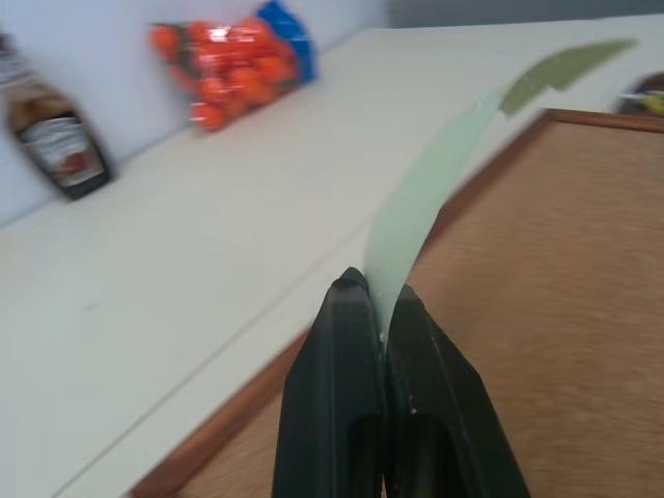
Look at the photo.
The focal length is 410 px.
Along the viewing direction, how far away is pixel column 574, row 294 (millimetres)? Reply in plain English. The z-distance from the camera to pixel column 574, row 294 is 202 millimetres.
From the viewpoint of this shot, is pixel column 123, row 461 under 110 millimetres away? no
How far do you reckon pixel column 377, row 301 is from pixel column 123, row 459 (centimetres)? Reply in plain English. As the crow flies, pixel column 377, row 301 to pixel column 123, row 459 is 19.9 centimetres.
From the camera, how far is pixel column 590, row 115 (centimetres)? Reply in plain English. Pixel column 590, row 115 lies at roughly 32.1 centimetres from the camera.
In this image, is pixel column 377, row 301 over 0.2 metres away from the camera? no
